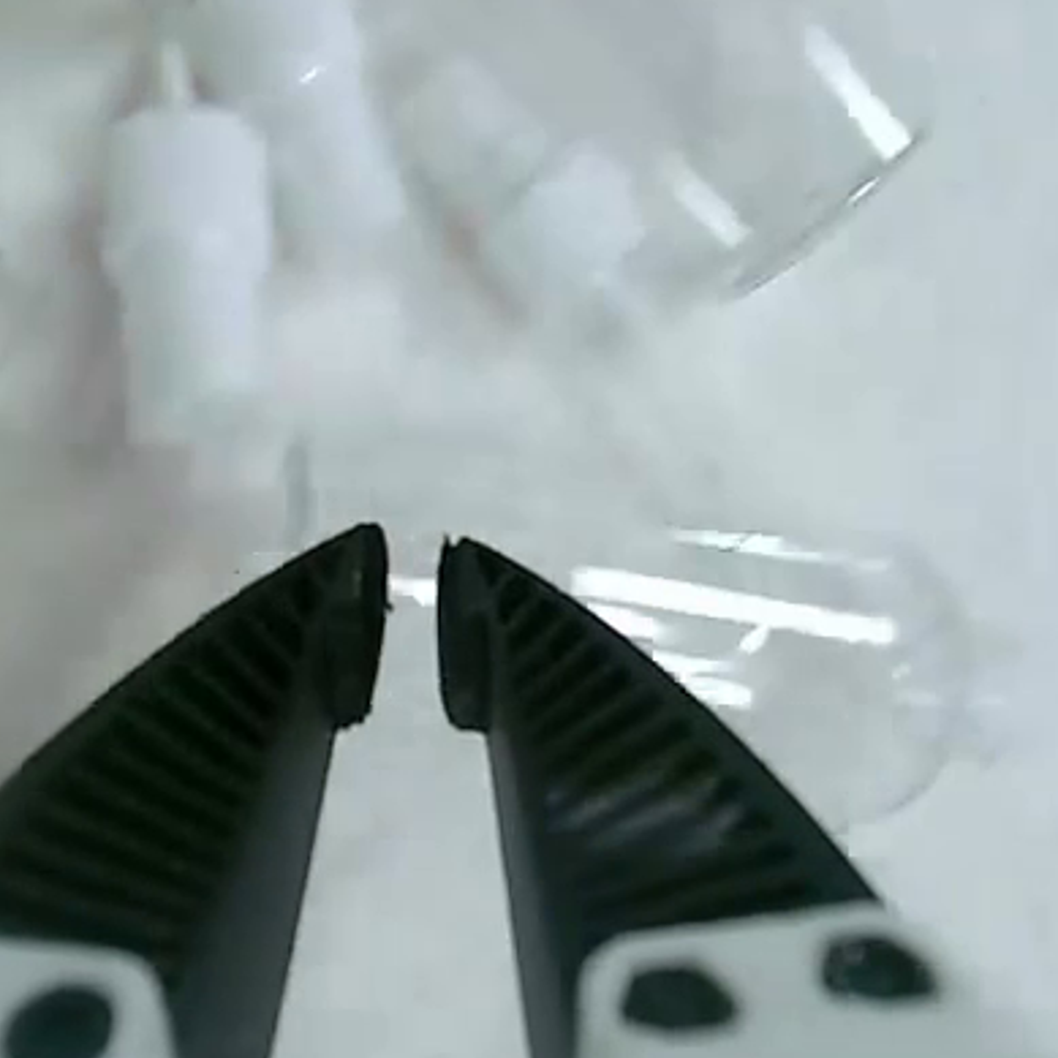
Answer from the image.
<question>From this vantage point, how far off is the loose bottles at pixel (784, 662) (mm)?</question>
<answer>207mm</answer>
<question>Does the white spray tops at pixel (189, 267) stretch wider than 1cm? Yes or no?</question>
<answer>yes</answer>
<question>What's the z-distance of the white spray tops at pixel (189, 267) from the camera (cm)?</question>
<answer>17.2cm</answer>
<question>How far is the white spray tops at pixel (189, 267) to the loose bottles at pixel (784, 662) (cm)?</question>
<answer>11.6cm</answer>
